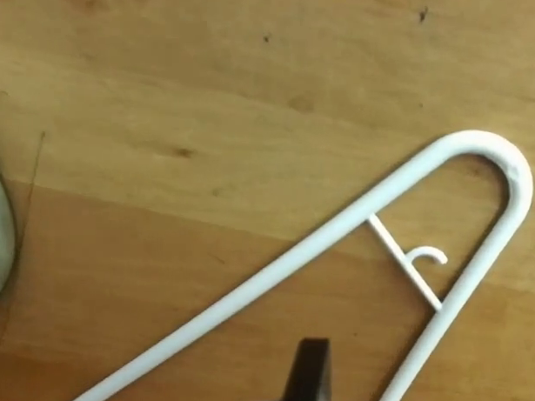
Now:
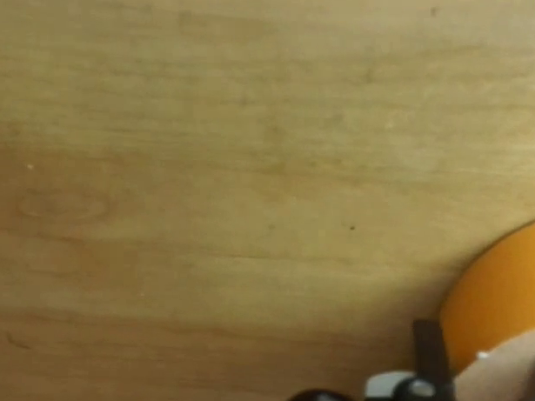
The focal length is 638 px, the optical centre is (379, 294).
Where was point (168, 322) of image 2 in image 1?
out of view
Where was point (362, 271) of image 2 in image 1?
out of view
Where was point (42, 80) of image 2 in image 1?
[119, 340]
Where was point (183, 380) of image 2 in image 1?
out of view
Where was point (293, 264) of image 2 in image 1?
out of view
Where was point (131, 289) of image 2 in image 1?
out of view
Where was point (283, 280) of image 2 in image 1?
out of view
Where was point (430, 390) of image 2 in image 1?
on the gripper
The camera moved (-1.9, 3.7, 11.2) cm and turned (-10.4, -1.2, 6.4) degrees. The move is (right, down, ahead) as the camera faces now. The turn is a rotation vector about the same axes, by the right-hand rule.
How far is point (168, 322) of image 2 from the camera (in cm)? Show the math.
Match in image 1: out of view, so can't triangulate
Depth by eye ≈ 21.7 cm
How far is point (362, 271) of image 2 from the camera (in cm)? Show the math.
Match in image 1: out of view, so can't triangulate
Depth by eye ≈ 20.2 cm
